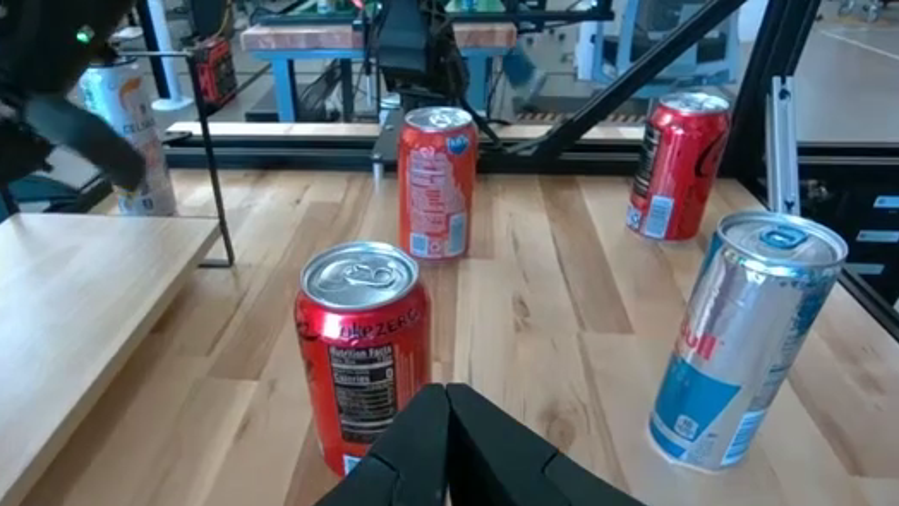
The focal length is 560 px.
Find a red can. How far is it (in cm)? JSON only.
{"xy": [688, 120], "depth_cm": 45.6}
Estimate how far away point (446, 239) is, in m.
0.48
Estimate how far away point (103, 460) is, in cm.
32.9
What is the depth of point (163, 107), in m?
3.79
